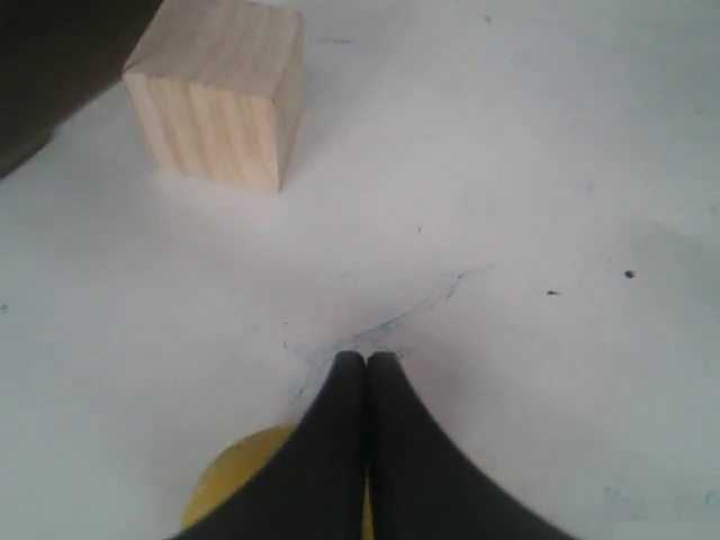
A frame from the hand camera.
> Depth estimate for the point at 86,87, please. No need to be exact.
285 mm
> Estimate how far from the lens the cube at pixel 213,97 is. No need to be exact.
226 mm
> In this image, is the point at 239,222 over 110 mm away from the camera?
yes
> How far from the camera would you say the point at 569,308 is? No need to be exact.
255 mm
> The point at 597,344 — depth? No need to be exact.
246 mm
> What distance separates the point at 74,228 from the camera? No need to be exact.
244 mm
